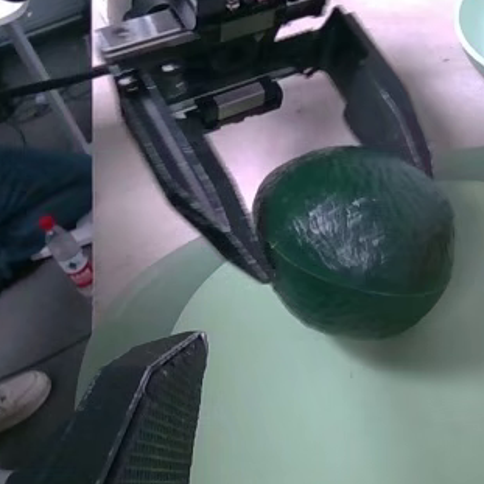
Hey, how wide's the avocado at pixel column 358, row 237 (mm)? 56
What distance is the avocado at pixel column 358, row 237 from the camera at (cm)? 16.5
